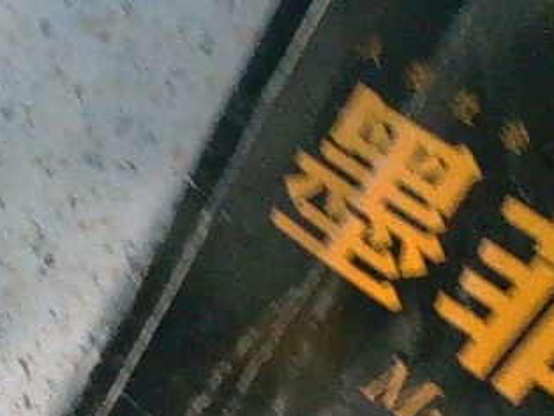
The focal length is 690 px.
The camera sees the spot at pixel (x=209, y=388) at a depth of 12 cm.
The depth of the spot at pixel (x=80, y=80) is 14 cm.
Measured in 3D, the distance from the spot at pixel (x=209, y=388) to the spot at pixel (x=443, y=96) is 6 cm.
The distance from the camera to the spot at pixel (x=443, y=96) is 11 cm.
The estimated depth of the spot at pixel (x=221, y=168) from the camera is 13 cm.
